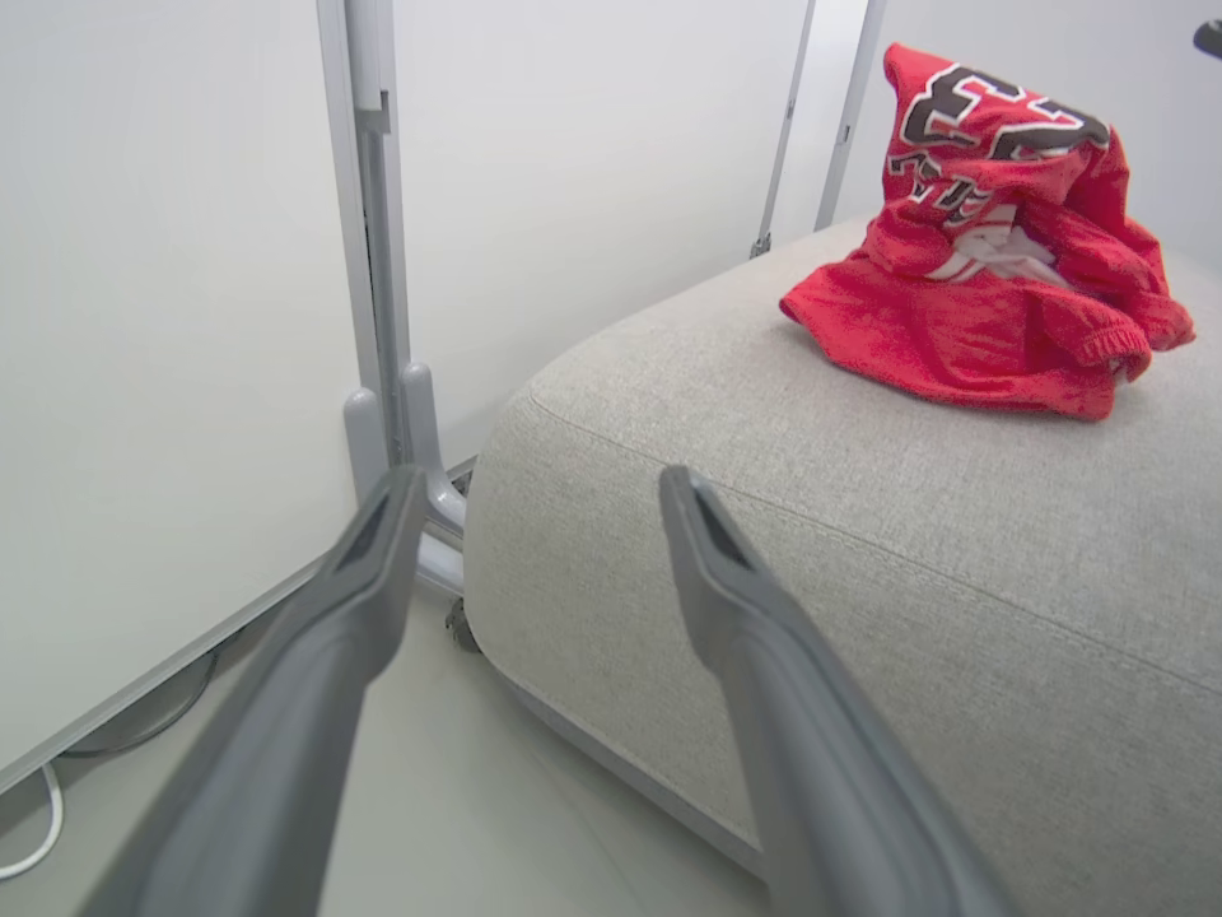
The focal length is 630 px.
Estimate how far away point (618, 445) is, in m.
0.37
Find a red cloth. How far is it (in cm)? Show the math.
Position in the image: (998, 307)
Edge pixels: (884, 206), (1193, 337)
Size in the image = sqrt((1193 - 884)^2 + (337 - 206)^2) = 336 px
True size ≈ 17.0 cm
Depth = focal length * true size / size in the image = 630 * 17.0 / 336 = 31.9 cm
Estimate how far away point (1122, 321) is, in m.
0.30
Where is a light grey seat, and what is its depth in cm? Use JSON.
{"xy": [1088, 587], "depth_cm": 25.7}
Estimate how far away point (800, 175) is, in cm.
143.3
